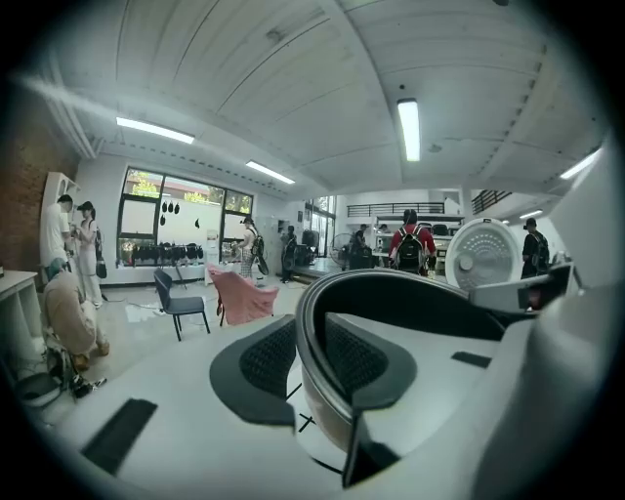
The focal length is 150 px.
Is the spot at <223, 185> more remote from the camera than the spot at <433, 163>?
yes
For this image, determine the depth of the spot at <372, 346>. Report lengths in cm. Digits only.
6
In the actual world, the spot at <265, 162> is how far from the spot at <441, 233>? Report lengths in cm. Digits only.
390
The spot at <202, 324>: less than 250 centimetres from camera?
yes
